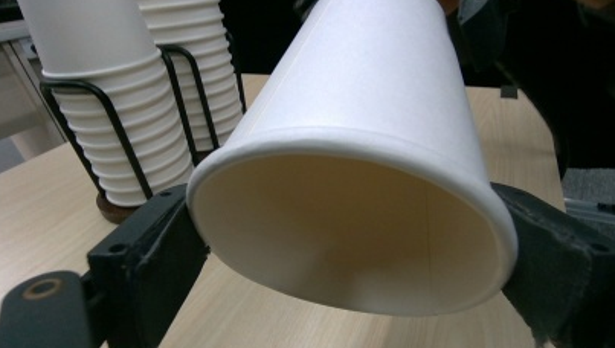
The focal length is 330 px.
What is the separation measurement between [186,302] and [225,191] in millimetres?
179

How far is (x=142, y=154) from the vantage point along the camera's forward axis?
0.28 m

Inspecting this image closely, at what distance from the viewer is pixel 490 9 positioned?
0.359 feet

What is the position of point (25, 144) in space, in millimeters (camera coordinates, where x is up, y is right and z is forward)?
(122, -1159, 1359)

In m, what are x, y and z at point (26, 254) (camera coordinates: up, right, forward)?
(-0.068, -0.238, 0.281)

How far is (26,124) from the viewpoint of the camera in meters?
1.34

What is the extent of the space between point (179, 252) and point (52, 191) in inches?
14.93

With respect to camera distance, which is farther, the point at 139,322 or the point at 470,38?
the point at 470,38

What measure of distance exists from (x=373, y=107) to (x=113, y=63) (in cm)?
24.9

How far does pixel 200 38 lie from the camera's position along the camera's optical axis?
31.6 centimetres

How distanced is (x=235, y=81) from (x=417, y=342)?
310 mm

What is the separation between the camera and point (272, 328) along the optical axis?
20.1cm

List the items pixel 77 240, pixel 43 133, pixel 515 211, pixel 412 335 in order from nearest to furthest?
pixel 515 211, pixel 412 335, pixel 77 240, pixel 43 133

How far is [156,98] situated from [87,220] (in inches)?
5.56

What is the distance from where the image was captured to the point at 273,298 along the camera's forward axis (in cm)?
21.9

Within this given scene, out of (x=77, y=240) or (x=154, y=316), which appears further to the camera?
(x=77, y=240)

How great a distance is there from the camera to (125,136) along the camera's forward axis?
0.26 metres

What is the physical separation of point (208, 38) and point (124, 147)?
135mm

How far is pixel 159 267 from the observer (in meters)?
0.07

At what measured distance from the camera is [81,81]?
0.778 feet

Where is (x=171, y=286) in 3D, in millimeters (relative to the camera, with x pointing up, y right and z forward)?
(-26, -31, 76)

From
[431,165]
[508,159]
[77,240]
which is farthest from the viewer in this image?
[508,159]

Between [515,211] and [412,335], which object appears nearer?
[515,211]
